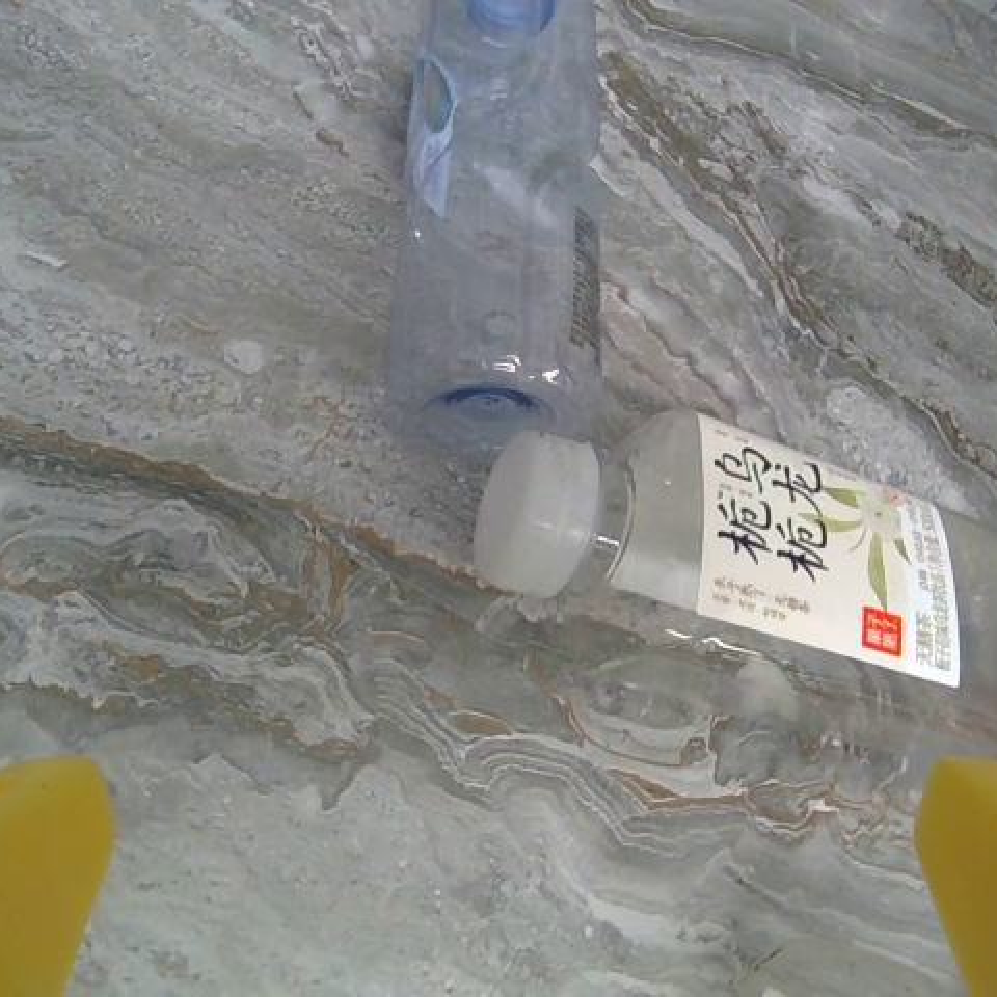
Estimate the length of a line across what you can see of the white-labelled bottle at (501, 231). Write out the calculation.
Physical span ≈ 5.2 cm
Edge pixels: (403, 231), (599, 231)
Span in the image = 599 − 403 = 196 px
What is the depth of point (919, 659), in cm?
20.7
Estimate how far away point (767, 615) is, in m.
0.193
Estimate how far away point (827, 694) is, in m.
0.253
